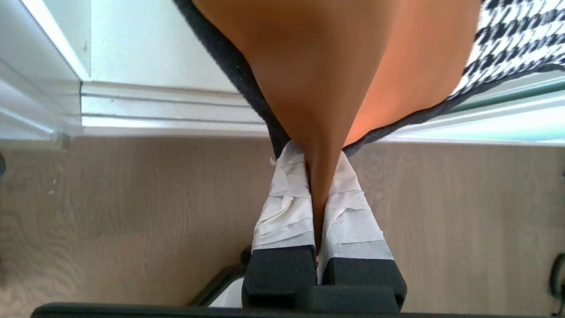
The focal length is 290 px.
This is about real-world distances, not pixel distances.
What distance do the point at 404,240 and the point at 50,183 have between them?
44.40 inches

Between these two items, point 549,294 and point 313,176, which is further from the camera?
point 549,294

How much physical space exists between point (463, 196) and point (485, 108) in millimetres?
770

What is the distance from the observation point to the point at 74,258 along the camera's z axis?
662 millimetres

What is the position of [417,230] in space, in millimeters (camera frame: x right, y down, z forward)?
(531, 267, 1150)

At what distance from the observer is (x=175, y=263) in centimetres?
75.7

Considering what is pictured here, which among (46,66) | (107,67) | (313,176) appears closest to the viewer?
(313,176)

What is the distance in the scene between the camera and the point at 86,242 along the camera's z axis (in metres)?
0.671

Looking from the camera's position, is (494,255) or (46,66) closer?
(46,66)

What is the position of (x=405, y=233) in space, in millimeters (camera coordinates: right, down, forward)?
(472, 271, 1124)

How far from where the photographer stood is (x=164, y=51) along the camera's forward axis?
60.8 cm

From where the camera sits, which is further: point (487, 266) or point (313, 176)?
point (487, 266)

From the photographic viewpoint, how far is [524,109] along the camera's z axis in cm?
53.7

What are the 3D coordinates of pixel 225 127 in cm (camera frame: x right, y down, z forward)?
(-13.3, -8.3, 66.1)

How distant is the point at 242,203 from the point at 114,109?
39.2cm

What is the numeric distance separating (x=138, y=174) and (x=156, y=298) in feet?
1.069

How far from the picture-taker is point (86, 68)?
54.2 cm

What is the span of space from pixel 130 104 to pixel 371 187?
0.791m

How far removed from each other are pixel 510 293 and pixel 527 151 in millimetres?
739

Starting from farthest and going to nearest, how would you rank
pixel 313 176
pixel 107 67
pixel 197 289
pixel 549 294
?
pixel 549 294 > pixel 197 289 > pixel 107 67 > pixel 313 176

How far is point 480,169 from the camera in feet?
4.105

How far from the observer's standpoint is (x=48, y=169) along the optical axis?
2.062 feet

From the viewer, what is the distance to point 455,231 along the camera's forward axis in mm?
1241
